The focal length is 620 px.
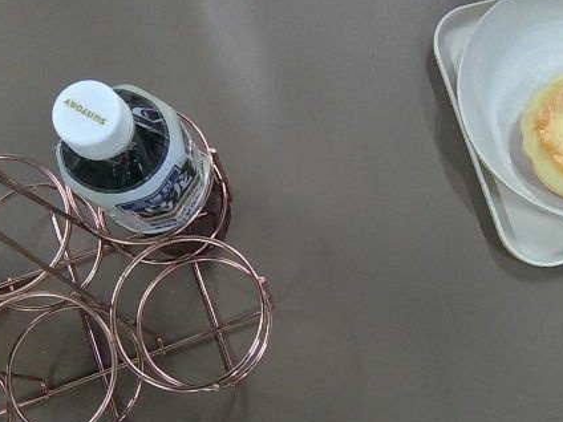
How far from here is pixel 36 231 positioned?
1.560ft

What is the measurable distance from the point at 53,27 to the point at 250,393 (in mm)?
335

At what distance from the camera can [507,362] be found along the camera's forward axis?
1.436ft

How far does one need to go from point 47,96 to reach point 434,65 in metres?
0.311

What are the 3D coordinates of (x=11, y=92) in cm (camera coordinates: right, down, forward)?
(-21.4, -9.4, 50.6)

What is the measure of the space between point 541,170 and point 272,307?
222 millimetres

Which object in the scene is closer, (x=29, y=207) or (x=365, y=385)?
(x=365, y=385)

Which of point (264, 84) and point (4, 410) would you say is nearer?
point (4, 410)

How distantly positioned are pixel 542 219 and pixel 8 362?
0.393 metres

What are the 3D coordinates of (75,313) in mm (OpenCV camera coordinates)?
(-152, 76, 457)

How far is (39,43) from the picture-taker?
1.698 ft

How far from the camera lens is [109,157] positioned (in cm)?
27.5

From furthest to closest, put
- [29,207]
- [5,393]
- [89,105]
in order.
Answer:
1. [29,207]
2. [5,393]
3. [89,105]

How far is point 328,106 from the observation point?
49.6 centimetres

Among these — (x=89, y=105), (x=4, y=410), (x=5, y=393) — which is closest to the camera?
(x=89, y=105)

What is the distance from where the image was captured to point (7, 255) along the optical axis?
1.546ft

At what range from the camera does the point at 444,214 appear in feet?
1.539

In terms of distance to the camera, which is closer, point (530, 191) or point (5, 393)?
point (5, 393)

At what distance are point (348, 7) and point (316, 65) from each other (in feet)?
0.193

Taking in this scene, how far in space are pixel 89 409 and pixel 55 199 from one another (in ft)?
0.527

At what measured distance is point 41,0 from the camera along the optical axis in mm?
528

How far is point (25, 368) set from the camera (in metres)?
0.448

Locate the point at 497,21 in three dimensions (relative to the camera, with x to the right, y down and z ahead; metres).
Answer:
(0.170, -0.148, 0.490)
